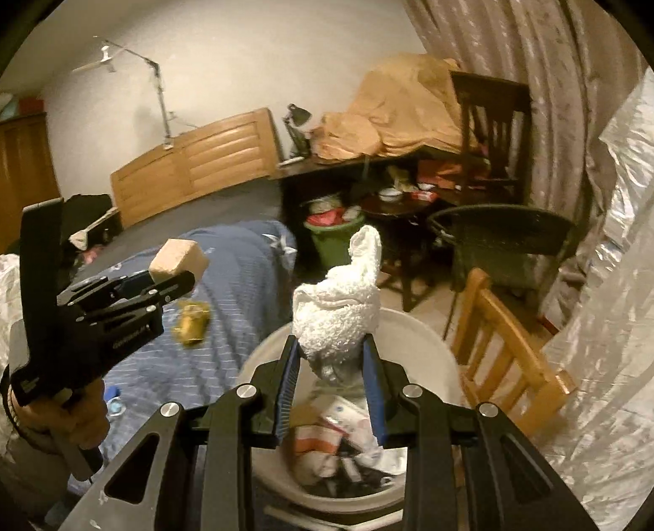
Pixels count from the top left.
Estimate depth: the white cloth. Tell me briefly. It's roughly 12.7 cm from the lens.
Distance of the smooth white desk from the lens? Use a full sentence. This image doesn't seem to have a smooth white desk in it.
Locate a quilt and estimate the distance from the camera (cm). (229, 292), 49.5 cm
